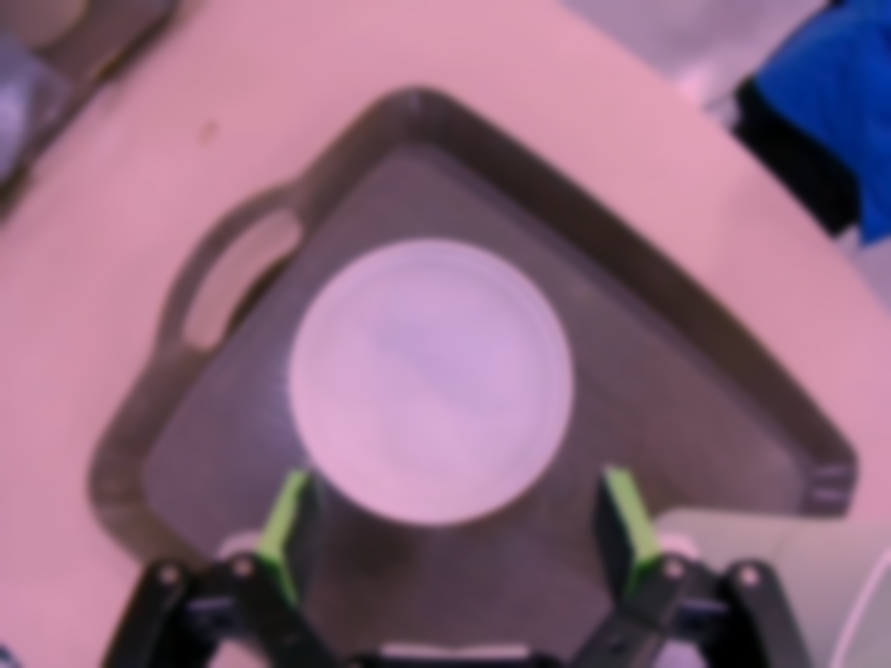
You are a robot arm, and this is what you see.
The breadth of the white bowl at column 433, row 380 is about 11.4 cm.
